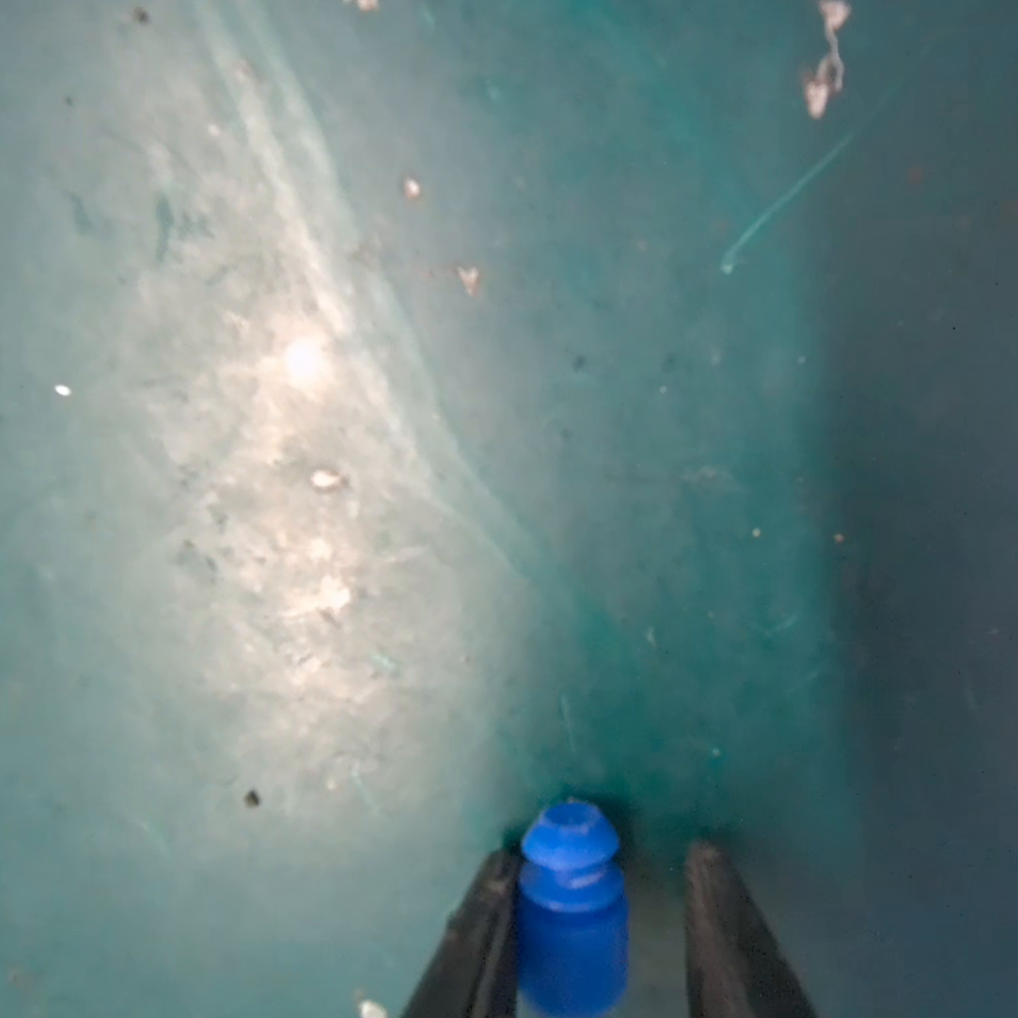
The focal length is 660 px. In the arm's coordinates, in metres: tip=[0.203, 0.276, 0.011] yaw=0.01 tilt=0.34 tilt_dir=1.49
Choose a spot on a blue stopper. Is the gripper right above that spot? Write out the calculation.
Blue stopper: pixel (572, 894)
Spot straight below the gripper: (592, 896)
Gap right in the image ≈ -0.003 m
Gap up in the image ≈ 0.006 m
Image right, in the arm's axes = (cos(yaw), sin(yaw)) = (cos(0.01), sin(0.01)) = (1.000, 0.010)
Image up, in the arm's axes = (-sin(yaw), cos(yaw)) = (-0.010, 1.000)
Move = gap right × image right + gap up × image up = -0.003 × (1.000, 0.010) + 0.006 × (-0.010, 1.000) = (-0.003, 0.006) m
Target = tip + move = (0.203, 0.276) + (-0.003, 0.006) = (0.200, 0.282) m
Length of the move = √((-0.003)² + 0.006²) = 0.007 m
Lined up (within 0.02 m)? 0.007 < 0.02, so yes
